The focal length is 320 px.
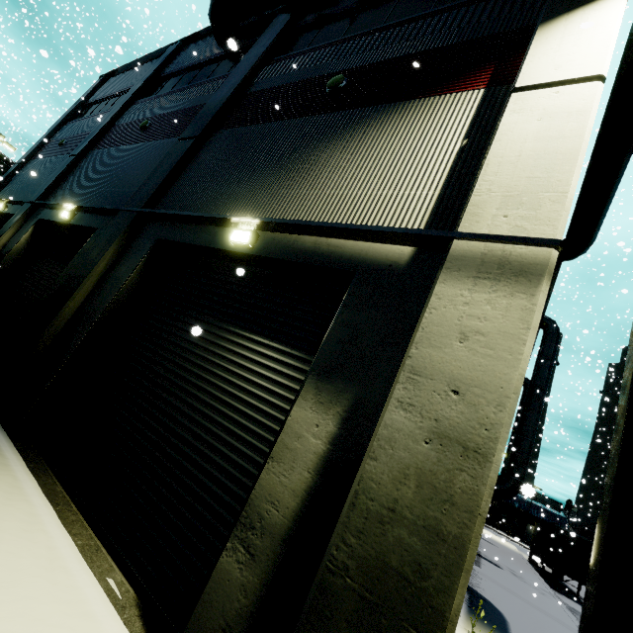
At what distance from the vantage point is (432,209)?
13.4 ft

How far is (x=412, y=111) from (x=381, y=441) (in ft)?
17.2

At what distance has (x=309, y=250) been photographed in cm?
469

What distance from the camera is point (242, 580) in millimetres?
2941

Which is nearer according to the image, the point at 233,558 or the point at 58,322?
the point at 233,558

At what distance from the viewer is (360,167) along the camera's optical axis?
5.12 metres

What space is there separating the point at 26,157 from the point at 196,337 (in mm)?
20148

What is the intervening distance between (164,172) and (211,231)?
3212mm

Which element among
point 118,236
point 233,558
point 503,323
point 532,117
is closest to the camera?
point 503,323

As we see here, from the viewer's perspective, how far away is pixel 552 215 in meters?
3.16

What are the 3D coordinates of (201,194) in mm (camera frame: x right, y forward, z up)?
(-2541, 6980, 2694)

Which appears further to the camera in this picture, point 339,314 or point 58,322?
point 58,322

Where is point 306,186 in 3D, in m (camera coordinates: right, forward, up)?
(-0.18, 5.49, 2.26)

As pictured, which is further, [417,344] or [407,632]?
[417,344]

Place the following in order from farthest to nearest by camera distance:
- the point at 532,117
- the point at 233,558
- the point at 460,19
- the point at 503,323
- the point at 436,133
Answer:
the point at 460,19, the point at 436,133, the point at 532,117, the point at 233,558, the point at 503,323

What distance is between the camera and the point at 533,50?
442cm

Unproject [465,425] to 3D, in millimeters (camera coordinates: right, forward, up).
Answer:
(1225, 2605, -900)

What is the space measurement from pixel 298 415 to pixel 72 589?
107 inches

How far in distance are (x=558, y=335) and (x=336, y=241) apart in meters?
23.7

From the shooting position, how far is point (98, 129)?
516 inches

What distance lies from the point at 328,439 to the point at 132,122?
14.5 meters

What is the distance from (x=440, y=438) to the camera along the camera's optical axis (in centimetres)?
263

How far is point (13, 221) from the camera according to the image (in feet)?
38.5
